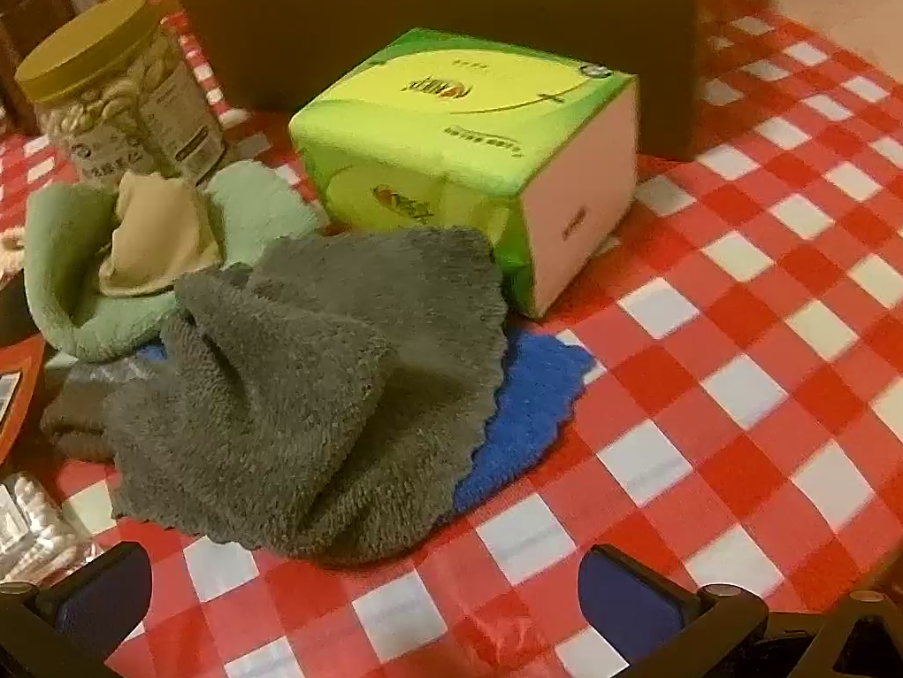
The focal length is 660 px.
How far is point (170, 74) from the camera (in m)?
0.344
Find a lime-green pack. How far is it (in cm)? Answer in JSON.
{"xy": [516, 144], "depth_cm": 22.9}
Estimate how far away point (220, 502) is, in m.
0.229
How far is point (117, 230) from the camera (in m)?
0.320
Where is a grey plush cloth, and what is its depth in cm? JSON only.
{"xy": [314, 415], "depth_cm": 22.3}
